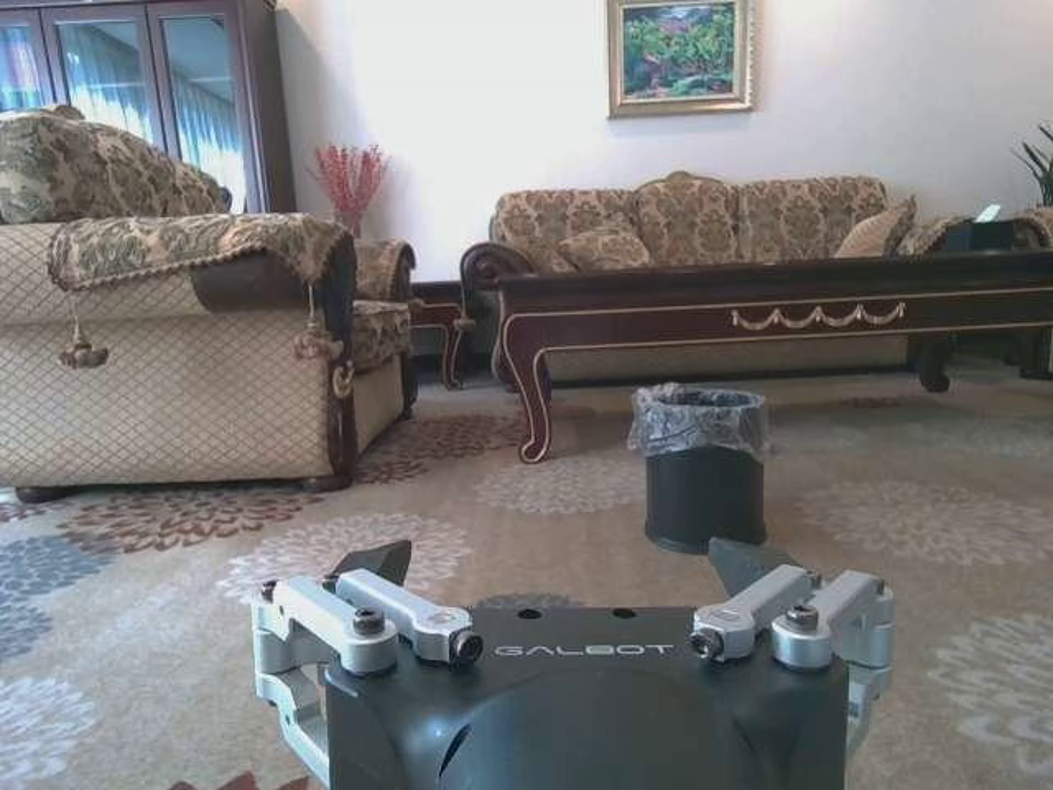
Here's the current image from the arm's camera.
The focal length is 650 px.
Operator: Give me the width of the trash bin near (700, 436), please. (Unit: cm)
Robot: ~19.8 cm
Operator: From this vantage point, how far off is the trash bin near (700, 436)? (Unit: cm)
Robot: ~107.2 cm
